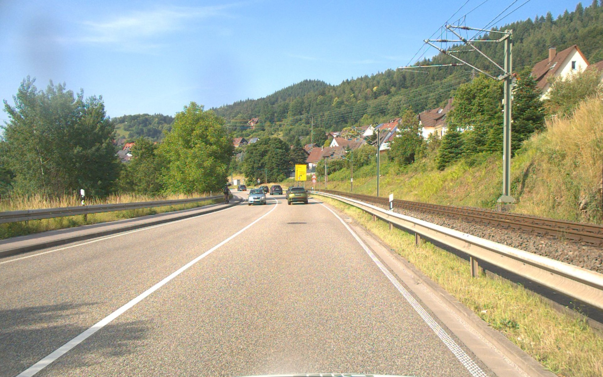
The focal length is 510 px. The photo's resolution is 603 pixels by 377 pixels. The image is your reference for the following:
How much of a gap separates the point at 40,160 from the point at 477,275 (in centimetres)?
5193

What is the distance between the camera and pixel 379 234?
1470cm

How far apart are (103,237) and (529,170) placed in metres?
18.2

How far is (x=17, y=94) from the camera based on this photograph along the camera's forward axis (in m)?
50.8

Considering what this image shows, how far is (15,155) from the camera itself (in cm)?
4771

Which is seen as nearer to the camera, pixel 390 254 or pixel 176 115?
pixel 390 254

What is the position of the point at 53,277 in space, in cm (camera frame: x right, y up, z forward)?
(-414, -143, 831)

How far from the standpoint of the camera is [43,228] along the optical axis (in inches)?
626

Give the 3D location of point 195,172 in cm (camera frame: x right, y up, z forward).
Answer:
(-1047, 116, 4784)

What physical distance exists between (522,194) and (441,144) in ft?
99.0

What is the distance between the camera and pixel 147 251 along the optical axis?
11693 mm

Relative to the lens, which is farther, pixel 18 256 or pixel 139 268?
pixel 18 256

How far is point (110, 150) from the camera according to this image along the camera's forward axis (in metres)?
52.1

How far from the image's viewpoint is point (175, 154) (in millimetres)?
50780

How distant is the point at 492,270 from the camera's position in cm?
788

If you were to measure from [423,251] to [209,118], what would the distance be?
51.6m

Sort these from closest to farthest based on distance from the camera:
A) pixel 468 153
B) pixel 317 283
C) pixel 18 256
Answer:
pixel 317 283 → pixel 18 256 → pixel 468 153

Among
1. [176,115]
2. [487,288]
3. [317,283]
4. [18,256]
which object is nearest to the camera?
[487,288]

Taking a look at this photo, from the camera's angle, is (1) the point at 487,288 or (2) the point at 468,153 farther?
(2) the point at 468,153

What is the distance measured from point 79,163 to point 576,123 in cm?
4449

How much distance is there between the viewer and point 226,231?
57.5 ft

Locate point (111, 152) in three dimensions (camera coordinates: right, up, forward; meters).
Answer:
(-20.16, 3.26, 52.28)

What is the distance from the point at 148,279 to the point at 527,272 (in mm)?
5585
